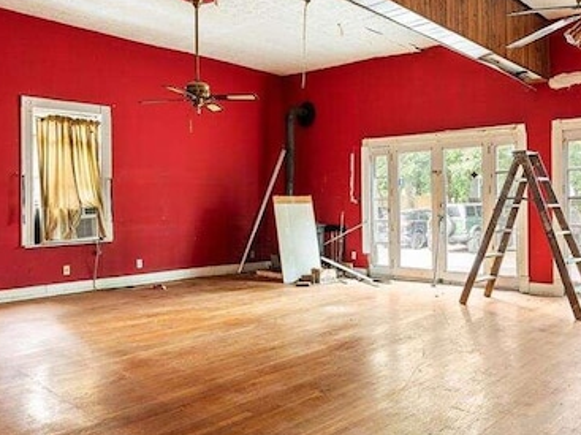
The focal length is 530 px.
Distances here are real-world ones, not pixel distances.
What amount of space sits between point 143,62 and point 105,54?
535 millimetres

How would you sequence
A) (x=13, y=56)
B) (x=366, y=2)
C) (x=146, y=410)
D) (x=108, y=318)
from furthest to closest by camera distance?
1. (x=13, y=56)
2. (x=108, y=318)
3. (x=366, y=2)
4. (x=146, y=410)

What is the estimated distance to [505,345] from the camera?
4.07 metres

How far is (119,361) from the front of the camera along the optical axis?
4.13 m

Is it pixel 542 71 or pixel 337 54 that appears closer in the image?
pixel 542 71

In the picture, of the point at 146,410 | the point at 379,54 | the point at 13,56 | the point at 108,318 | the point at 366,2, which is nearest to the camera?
the point at 146,410

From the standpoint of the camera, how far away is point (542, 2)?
5.56 metres

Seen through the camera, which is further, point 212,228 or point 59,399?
point 212,228

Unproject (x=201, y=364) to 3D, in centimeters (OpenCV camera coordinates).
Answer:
(-63, 109, 398)

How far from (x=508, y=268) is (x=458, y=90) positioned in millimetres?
2558

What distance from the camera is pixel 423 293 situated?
665cm

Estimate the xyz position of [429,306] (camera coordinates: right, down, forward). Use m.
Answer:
(1.59, 1.01, 5.80)

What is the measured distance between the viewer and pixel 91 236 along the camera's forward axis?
7445 mm

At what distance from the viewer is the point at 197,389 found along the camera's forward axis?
3.44 meters

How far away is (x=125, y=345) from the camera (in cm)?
458

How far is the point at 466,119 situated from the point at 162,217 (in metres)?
4.64

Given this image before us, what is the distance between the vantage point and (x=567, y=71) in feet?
19.7

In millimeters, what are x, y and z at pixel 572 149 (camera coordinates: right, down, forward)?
(3457, -838, 6064)

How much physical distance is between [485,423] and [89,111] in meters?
6.42

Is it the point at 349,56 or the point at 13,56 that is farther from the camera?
the point at 349,56

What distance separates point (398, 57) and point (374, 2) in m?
4.04

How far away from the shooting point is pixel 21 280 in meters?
6.89

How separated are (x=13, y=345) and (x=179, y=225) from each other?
3.78 m
